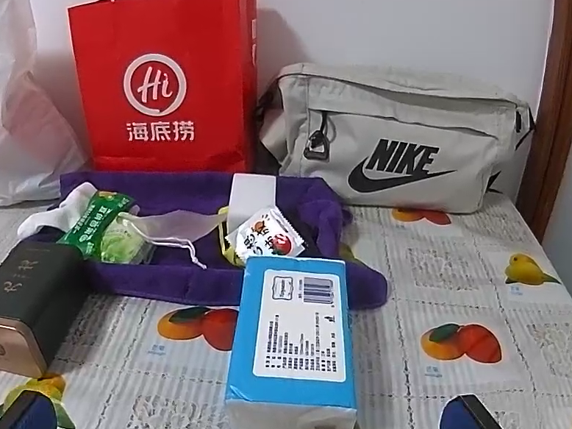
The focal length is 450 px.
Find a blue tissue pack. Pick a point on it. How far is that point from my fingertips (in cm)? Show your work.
Where the fingertips would meet: at (253, 390), depth: about 12.9 cm
Blue tissue pack: at (299, 340), depth: about 32.5 cm
Ahead = object depth - fingertip depth = 32.5 - 12.9 = 19.6 cm
Right of the fingertips: about 3.5 cm
Down from the fingertips: about 1.8 cm
Total distance = sqrt(ahead^2 + right^2 + down^2) = sqrt(19.6^2 + 3.5^2 + 1.8^2) = 20.0 cm
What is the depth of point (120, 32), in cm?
50.2
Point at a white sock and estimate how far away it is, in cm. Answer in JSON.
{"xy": [56, 210], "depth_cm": 48.7}
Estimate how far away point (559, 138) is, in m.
0.601
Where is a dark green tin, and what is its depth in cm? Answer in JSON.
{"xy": [22, 306], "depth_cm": 34.8}
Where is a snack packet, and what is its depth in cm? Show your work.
Pixel: (265, 236)
Opposite edges: (243, 260), (289, 224)
Size in pixels = sqrt((289 - 243)^2 + (260 - 224)^2) = 58 px
Real size: about 6.0 cm
Depth = focal length * real size / size in pixels = 450 * 6.0 / 58 = 46.6 cm
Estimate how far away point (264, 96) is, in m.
0.619
